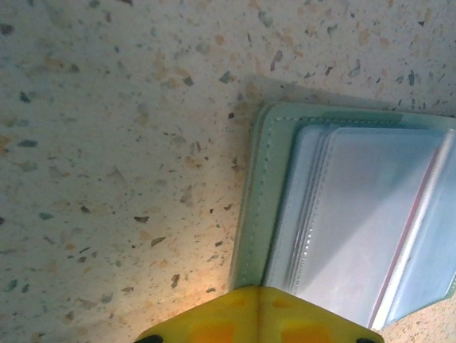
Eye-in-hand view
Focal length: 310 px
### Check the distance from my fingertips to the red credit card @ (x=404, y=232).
The gap between the jaw tips and the red credit card @ (x=404, y=232) is about 0.07m.

